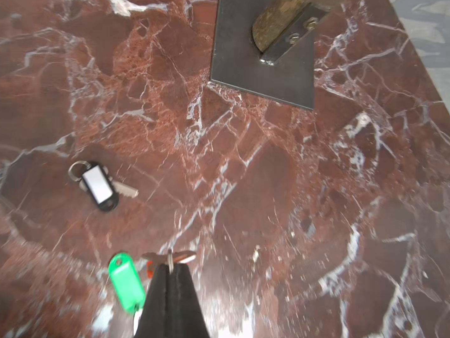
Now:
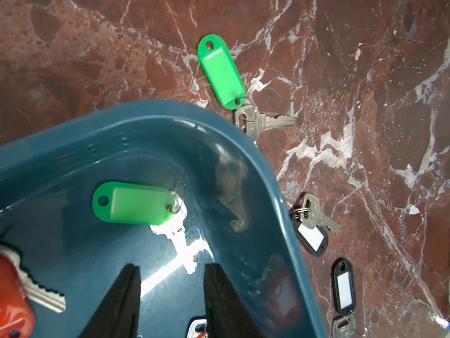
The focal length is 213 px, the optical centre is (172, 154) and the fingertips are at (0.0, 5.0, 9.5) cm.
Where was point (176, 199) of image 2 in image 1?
out of view
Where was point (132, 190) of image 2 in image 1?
out of view
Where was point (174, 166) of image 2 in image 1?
out of view
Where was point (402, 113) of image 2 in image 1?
[307, 306]
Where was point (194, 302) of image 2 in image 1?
out of view
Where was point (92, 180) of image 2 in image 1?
out of view
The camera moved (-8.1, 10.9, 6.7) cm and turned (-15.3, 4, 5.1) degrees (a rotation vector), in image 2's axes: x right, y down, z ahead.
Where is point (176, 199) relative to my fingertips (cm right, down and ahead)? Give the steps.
Match in image 1: out of view, so can't triangulate
Estimated depth ≈ 13.4 cm
Right of the camera = (x - centre x) · depth / focal length = (176 - 172) · 13.4 / 213 = 0.3 cm
Down from the camera = (y - centre y) · depth / focal length = (199 - 154) · 13.4 / 213 = 2.8 cm
Offset = (right, down, depth) - fingertips = (0.3, 2.8, 13.4) - (0.0, 5.0, 9.5) = (0.3, -2.2, 3.9) cm
Is that point where the fingertips would close? no
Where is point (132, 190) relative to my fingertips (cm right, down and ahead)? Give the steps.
Match in image 1: out of view, so can't triangulate
Estimated depth ≈ 12.2 cm
Right of the camera ≈ -2.2 cm
Down from the camera ≈ 1.9 cm
Offset = (right, down, depth) - fingertips = (-2.2, 1.9, 12.2) - (0.0, 5.0, 9.5) = (-2.2, -3.1, 2.7) cm
Is that point where the fingertips would close? no
